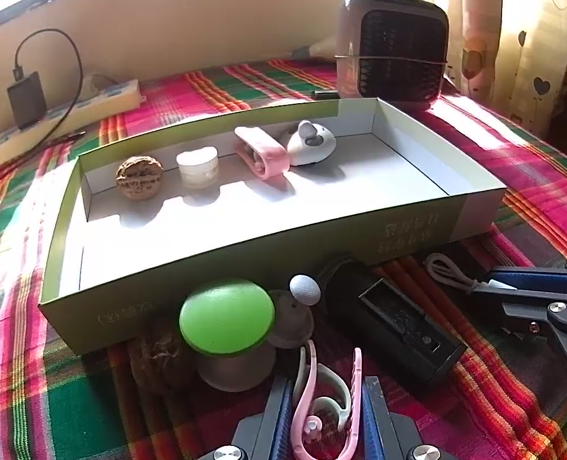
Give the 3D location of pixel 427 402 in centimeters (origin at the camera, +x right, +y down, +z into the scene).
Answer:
(5.5, 6.6, 11.4)

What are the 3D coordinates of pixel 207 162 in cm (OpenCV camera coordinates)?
(-5.0, -4.5, 22.2)

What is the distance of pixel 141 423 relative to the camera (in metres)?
0.112

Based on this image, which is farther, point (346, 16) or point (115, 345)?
point (346, 16)

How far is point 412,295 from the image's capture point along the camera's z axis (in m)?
0.157

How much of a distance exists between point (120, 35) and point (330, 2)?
356mm

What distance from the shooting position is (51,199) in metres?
0.241

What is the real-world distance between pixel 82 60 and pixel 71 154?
0.813 feet

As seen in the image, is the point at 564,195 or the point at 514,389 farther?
the point at 564,195

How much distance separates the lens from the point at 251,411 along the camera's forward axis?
11.6 cm

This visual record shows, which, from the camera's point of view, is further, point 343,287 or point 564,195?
point 564,195

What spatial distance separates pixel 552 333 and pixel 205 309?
0.424 ft

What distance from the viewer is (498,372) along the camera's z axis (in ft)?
0.398

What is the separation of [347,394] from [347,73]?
30.9 cm

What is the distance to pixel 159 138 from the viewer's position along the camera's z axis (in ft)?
0.768

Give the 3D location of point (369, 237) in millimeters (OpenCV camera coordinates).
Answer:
(39, 3, 155)

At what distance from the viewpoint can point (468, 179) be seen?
0.658 ft

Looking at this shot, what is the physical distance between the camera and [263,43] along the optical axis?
1.791 feet

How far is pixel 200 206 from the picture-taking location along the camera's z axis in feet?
0.699

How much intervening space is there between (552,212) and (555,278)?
14.3 centimetres

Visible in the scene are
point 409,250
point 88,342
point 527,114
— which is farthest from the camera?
point 527,114

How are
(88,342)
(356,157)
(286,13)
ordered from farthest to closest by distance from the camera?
(286,13)
(356,157)
(88,342)

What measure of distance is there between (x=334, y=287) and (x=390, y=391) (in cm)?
4.7
